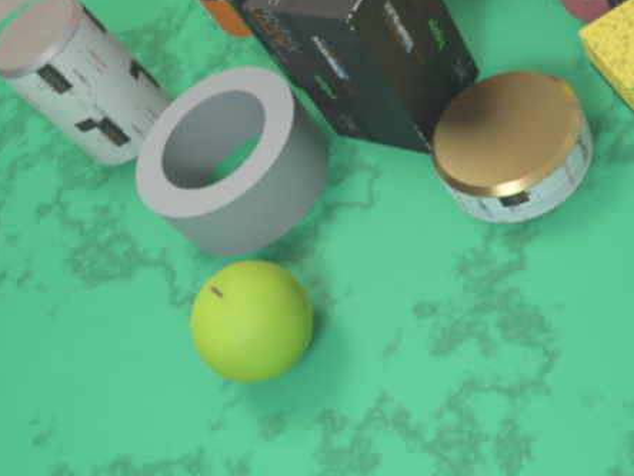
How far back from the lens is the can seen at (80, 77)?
590 mm.
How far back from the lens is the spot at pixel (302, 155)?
529 mm.
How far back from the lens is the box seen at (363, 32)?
441 mm.
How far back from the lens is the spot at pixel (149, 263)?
589 mm.
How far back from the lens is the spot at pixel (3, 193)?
713 mm.
